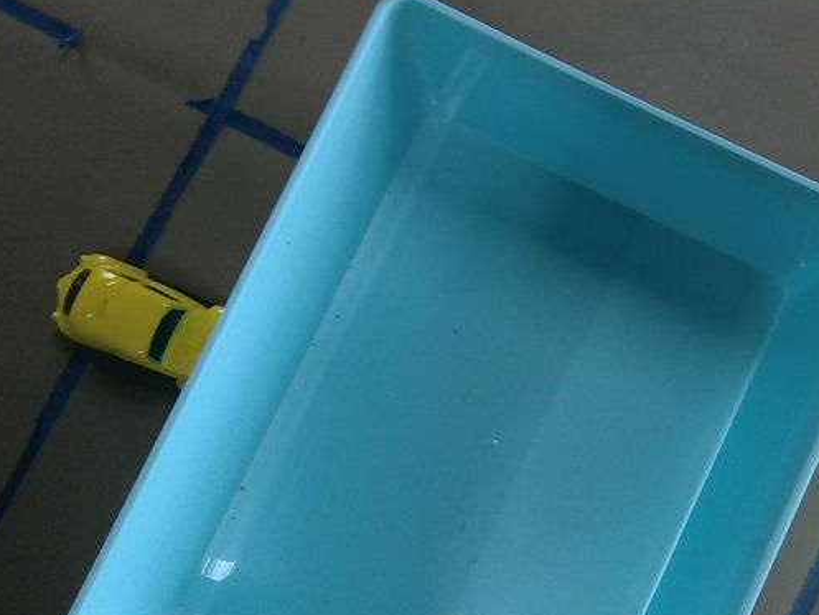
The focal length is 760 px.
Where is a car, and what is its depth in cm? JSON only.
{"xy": [124, 314], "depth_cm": 37.9}
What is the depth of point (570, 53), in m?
0.431
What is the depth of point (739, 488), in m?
0.375
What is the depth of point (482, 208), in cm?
42.2
